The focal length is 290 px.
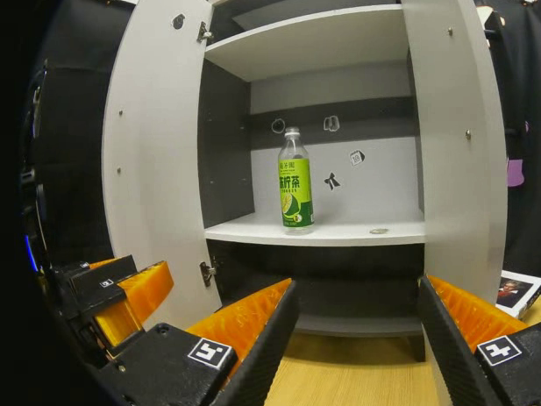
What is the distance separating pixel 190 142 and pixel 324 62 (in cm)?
41.9

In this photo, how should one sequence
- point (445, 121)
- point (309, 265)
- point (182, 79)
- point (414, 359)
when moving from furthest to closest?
point (309, 265) → point (182, 79) → point (414, 359) → point (445, 121)

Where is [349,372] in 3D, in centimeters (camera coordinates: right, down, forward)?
(12.5, 40.1, 45.4)

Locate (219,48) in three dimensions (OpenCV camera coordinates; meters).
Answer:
(-0.151, -0.403, 0.562)

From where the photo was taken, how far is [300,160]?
0.511 m

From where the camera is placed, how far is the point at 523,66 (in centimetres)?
60.4

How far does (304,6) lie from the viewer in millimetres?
547

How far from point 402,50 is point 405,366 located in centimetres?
80.6

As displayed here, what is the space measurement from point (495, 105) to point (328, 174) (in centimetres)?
62.6

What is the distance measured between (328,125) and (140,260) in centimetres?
60.3

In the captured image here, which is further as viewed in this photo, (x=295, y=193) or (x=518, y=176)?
(x=518, y=176)

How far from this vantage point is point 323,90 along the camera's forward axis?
0.714 metres

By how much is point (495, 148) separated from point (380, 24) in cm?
44.9

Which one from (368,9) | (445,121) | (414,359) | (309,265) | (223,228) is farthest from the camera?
(309,265)

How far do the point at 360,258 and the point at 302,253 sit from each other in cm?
18.5

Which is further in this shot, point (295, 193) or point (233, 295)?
point (233, 295)

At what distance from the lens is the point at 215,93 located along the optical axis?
2.152ft

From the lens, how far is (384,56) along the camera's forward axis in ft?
1.820

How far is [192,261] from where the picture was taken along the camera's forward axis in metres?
0.599

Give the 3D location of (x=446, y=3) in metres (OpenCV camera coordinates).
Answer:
(0.128, -0.186, 0.133)

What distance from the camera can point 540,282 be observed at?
0.389 meters

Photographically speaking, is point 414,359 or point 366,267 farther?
point 366,267

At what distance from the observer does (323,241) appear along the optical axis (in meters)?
0.478
